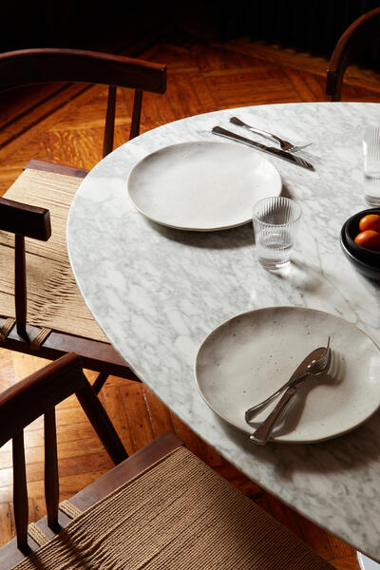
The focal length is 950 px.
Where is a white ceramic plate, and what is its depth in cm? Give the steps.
Location: (201, 184)
Opposite edges: (129, 190), (279, 180)
Apparent span = sqrt((279 - 129)^2 + (190 - 180)^2) = 150 px
True span: about 25.3 cm
Distance = focal length * true span / apparent span = 950 * 25.3 / 150 = 160.2 cm
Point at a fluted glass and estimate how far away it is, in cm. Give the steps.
Location: (275, 230)
Opposite edges: (273, 270), (277, 196)
Apparent span = sqrt((277 - 273)^2 + (270 - 196)^2) = 74 px
True span: about 11.3 cm
Distance = focal length * true span / apparent span = 950 * 11.3 / 74 = 145.1 cm
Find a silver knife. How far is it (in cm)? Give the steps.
Location: (262, 147)
Opposite edges: (212, 128), (314, 168)
Apparent span = sqrt((314 - 212)^2 + (168 - 128)^2) = 110 px
True span: about 19.3 cm
Distance = focal length * true span / apparent span = 950 * 19.3 / 110 = 166.7 cm
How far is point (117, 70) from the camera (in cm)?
189.4
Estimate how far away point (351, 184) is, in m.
1.604
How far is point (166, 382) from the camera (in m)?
1.303
